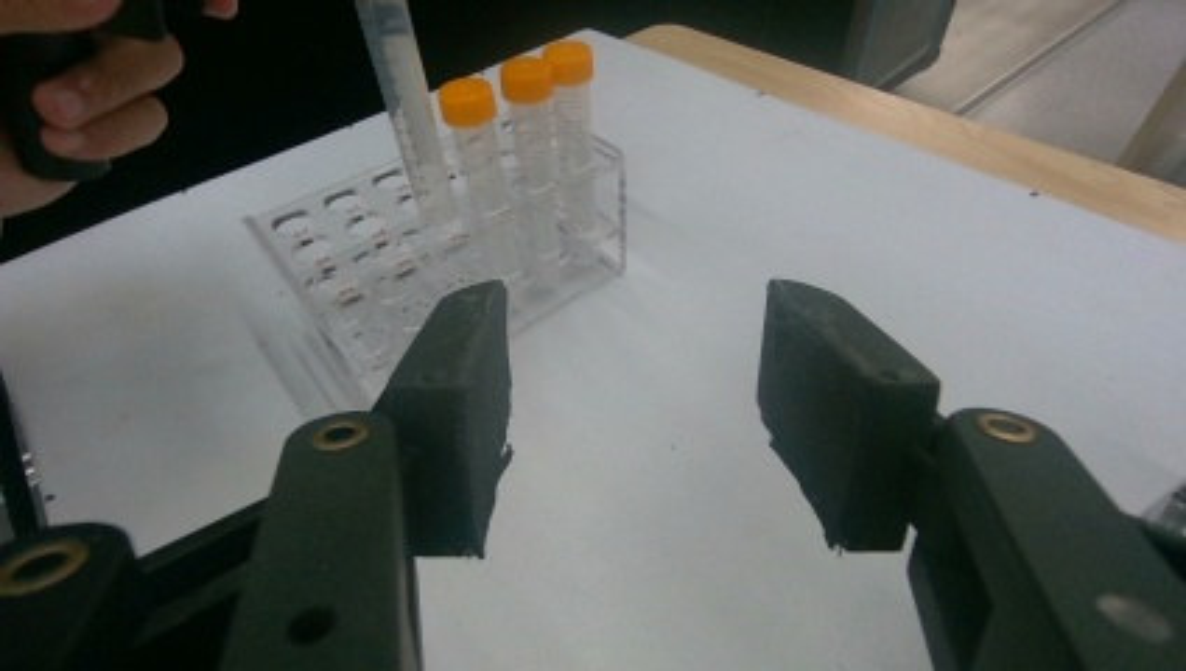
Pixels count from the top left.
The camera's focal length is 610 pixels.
[request] Would the orange cap seen at 468,93 go between two walls 7.9 millimeters apart?
[reply] nope
[request] Work out how far the orange cap seen at 468,93 is from the camera's viewpoint. In mm, please. Tell me briefly.
[reply] The distance between the lens and the orange cap seen at 468,93 is 225 millimeters.
